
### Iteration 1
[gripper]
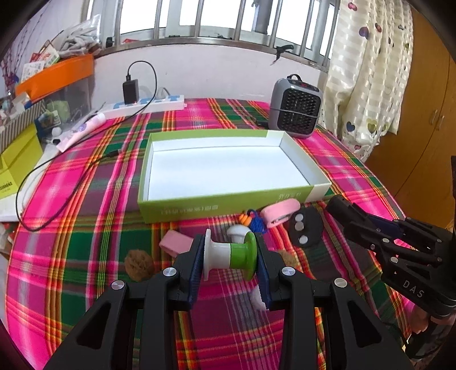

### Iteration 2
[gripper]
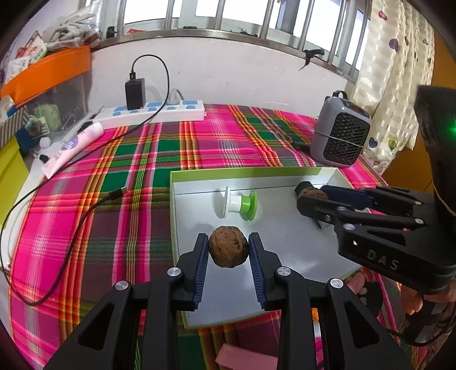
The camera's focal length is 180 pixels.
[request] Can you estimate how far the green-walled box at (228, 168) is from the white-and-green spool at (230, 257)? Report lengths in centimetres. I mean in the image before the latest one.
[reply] about 17.5 cm
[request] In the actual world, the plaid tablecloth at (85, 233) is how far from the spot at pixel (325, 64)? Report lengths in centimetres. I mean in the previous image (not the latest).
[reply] about 94.2 cm

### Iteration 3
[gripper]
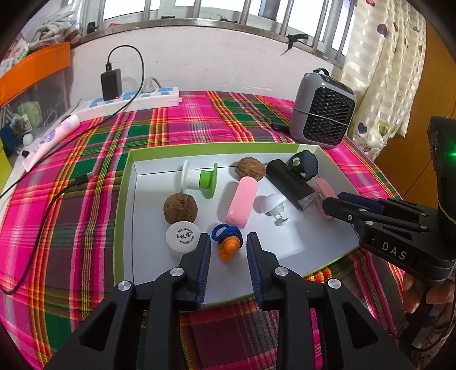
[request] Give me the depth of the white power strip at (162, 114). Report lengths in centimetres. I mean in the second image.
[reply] about 31.3 cm
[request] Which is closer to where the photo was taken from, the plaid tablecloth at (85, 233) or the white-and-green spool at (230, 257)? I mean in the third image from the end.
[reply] the white-and-green spool
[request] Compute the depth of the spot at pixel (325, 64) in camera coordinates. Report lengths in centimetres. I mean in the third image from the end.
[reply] about 53.1 cm
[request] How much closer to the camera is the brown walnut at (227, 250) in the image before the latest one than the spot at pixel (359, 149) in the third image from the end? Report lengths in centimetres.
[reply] 58.3 cm
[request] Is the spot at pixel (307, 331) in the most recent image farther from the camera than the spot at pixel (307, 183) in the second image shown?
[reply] no
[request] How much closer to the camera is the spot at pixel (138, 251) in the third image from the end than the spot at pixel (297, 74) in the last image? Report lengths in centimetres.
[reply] 34.0 cm
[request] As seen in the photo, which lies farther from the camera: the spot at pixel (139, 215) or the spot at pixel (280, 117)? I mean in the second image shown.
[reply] the spot at pixel (280, 117)
